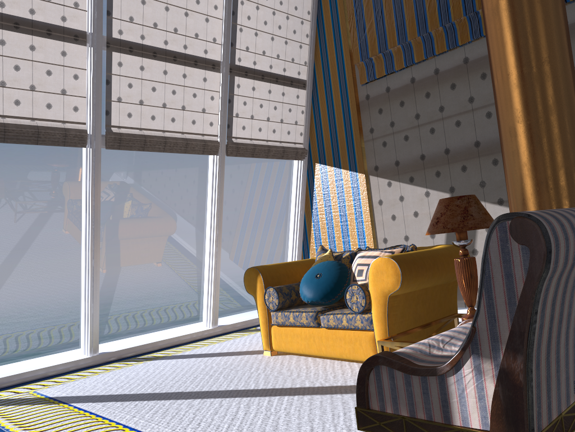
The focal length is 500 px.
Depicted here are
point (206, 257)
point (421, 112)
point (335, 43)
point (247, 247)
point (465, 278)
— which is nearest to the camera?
point (465, 278)

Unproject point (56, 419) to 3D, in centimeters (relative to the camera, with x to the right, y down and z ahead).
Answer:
(-160, 131, 330)

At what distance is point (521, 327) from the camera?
4.78ft

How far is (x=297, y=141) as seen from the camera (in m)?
6.82

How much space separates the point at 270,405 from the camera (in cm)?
307

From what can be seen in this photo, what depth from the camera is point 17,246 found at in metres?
23.6

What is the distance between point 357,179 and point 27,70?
12.5 ft

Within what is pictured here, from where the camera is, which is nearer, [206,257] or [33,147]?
[206,257]

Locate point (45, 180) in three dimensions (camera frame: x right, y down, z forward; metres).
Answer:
(-12.61, -2.04, 24.83)

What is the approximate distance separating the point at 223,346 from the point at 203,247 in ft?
81.2

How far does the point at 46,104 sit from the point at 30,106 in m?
0.14

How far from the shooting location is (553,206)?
10.0 feet

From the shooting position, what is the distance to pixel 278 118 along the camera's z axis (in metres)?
6.53

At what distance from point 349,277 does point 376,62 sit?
308 cm

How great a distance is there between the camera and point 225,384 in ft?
12.1

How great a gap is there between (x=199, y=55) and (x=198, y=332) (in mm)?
3220

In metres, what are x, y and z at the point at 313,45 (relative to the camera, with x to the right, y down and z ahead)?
(0.20, -2.37, 6.74)

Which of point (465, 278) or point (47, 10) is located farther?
point (47, 10)

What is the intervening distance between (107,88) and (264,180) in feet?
88.0

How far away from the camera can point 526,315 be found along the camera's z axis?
145 cm

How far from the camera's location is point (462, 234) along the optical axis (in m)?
3.10

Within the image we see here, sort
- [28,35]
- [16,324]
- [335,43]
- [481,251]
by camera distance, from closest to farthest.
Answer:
1. [28,35]
2. [481,251]
3. [335,43]
4. [16,324]

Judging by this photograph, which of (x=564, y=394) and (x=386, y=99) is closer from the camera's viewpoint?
(x=564, y=394)
